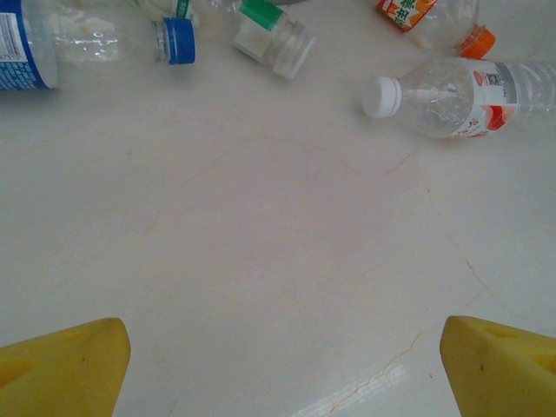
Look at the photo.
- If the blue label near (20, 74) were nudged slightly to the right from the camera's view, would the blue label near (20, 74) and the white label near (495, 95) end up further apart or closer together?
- Closer together.
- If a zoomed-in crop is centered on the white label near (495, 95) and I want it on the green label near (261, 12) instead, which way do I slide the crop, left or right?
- Left.
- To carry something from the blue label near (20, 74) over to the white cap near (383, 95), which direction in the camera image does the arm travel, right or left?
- Right.
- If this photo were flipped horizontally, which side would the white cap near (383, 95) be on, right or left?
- Left.
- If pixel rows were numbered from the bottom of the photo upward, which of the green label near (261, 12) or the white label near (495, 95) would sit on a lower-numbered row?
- The white label.
